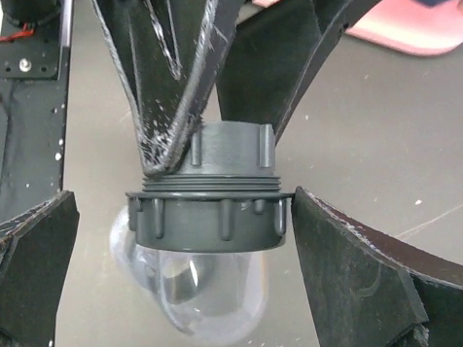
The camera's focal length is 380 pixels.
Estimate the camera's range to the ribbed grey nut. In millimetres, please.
about 126 millimeters
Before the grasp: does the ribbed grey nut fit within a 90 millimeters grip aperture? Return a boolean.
true
